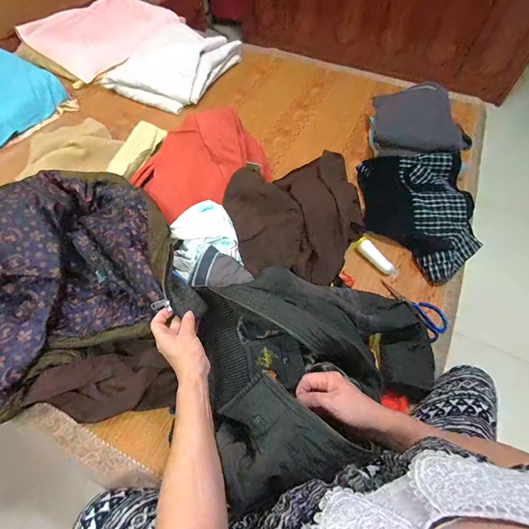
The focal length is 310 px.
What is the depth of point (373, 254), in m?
0.83
